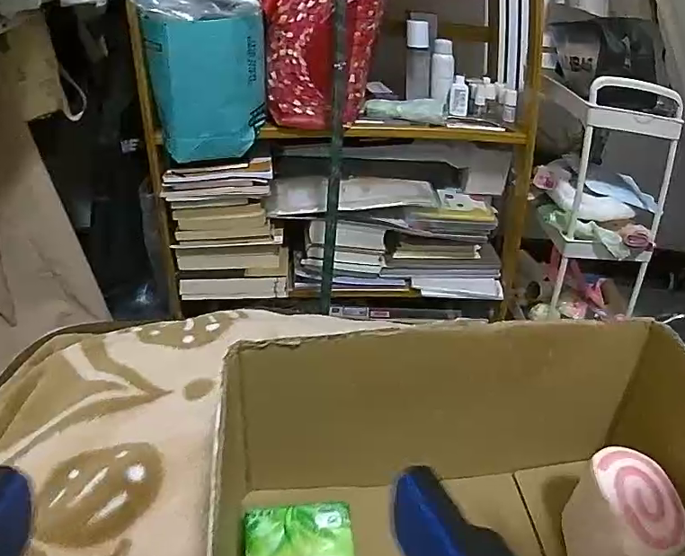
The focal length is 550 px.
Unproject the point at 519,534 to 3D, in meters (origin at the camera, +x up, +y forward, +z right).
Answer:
(-0.142, 0.285, 0.109)

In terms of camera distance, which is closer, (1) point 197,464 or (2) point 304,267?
(1) point 197,464

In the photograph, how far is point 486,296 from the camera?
1.101 metres

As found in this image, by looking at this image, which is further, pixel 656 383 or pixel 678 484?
pixel 656 383

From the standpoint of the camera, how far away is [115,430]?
35.1 cm

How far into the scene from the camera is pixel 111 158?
968mm

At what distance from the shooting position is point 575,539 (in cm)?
25.9

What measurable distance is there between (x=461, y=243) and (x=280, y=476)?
34.03 inches

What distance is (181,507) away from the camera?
0.973 feet

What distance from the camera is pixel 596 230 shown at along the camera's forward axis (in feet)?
2.887

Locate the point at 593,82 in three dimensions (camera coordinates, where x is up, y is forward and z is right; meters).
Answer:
(0.301, 0.758, 0.401)

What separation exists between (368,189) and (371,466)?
0.772 meters

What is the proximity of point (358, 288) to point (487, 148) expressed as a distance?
0.373 metres

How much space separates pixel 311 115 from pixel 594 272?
2.827ft

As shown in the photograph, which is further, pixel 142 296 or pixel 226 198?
pixel 142 296

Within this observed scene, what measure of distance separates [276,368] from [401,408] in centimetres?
7.1

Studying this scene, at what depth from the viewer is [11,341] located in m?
0.893

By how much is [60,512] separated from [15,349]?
30.01 inches

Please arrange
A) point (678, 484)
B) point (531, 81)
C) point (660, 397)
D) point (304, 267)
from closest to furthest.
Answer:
point (678, 484), point (660, 397), point (531, 81), point (304, 267)

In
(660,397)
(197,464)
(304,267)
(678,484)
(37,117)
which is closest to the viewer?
(678,484)

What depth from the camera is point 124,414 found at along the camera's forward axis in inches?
14.40

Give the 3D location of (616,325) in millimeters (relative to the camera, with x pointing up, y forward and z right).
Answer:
(-22, 282, 155)

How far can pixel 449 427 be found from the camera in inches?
11.58
